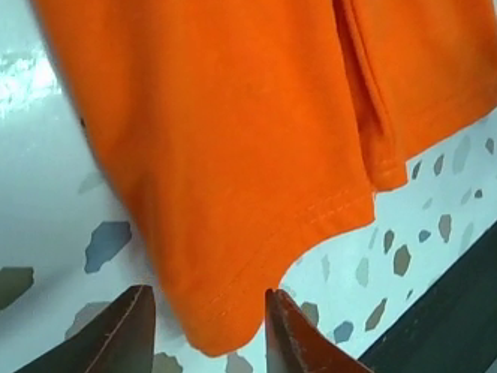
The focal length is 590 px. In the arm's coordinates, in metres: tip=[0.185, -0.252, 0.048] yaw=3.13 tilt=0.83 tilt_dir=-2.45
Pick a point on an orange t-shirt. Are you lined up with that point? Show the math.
Orange t-shirt: at (268, 20)
Going straight down, the gripper lands at: (121, 244)
Gap right in the image ≈ 0.055 m
Gap up in the image ≈ 0.065 m
Image right, in the arm's axes = (cos(yaw), sin(yaw)) = (cos(3.13), sin(3.13)) = (-1.000, 0.012)
Image up, in the arm's axes = (-sin(yaw), cos(yaw)) = (-0.012, -1.000)
Move = gap right * image right + gap up * image up = 0.055 * (-1.000, 0.012) + 0.065 * (-0.012, -1.000) = (-0.056, -0.064) m
Goal = tip + move = (0.185, -0.252) + (-0.056, -0.064) = (0.129, -0.316) m
Distance to move = sqrt((-0.056)^2 + (-0.064)^2) = 0.085 m
Lined up (within 0.02 m)? 0.085 >= 0.02, so no
